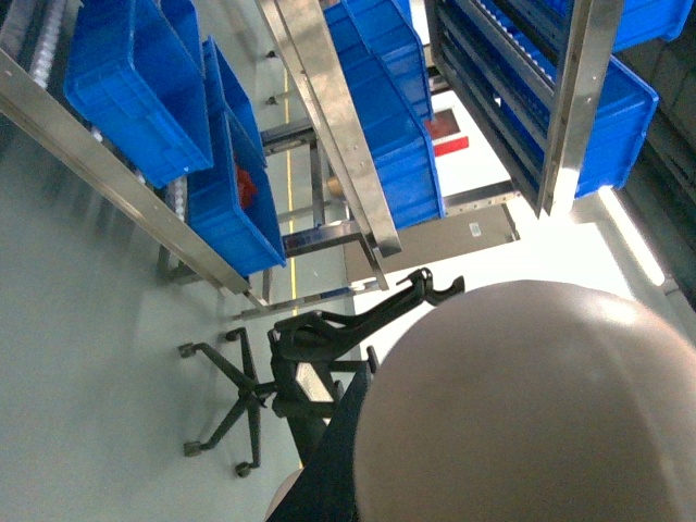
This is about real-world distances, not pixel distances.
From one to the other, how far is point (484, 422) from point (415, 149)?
3.893 feet

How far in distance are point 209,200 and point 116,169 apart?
0.30 m

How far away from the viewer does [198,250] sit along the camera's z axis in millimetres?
1374

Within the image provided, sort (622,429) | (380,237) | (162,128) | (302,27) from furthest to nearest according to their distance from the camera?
(380,237)
(162,128)
(302,27)
(622,429)

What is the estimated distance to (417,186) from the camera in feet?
4.32

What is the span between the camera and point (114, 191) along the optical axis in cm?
111.2

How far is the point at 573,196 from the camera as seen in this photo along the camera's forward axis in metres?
1.37

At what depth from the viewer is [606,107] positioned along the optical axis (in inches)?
45.30

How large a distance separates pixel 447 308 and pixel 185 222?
1.35m

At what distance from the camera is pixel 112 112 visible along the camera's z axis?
989 mm

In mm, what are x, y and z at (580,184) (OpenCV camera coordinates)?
(707, -283, 1384)

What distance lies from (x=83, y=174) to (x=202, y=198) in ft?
1.14

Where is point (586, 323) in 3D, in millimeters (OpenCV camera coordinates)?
(35, 8, 67)

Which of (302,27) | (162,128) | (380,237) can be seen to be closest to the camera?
(302,27)

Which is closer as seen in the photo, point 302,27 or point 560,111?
point 302,27

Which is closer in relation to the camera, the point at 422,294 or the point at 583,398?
the point at 583,398

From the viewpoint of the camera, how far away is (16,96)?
0.87m

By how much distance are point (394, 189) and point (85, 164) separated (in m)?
0.81

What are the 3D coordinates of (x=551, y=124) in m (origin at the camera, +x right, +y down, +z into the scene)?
(0.515, -0.397, 1.153)

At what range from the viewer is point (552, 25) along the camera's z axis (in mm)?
1175

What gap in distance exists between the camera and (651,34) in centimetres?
106.6

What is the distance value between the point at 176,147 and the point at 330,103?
427 millimetres
